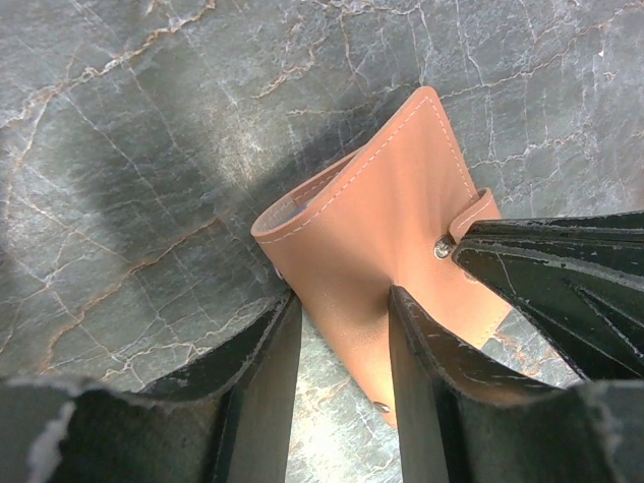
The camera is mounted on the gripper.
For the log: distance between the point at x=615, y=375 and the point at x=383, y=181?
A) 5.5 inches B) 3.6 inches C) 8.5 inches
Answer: B
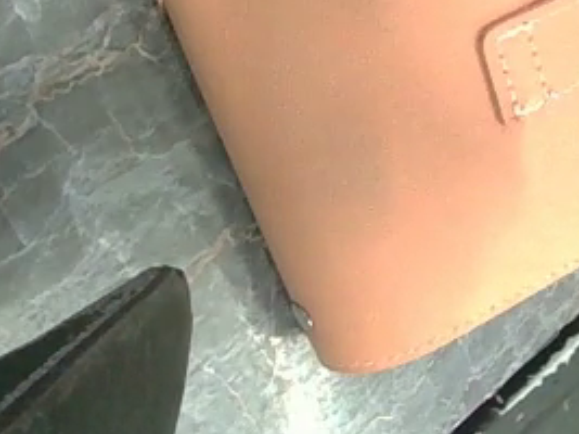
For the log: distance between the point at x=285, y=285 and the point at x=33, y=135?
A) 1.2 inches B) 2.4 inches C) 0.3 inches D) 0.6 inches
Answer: B
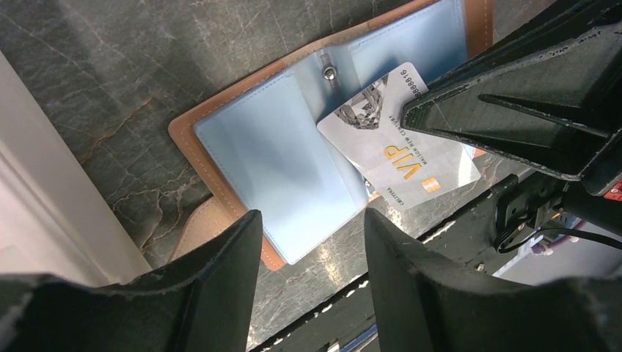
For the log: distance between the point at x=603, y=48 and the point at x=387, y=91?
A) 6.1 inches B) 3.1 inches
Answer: B
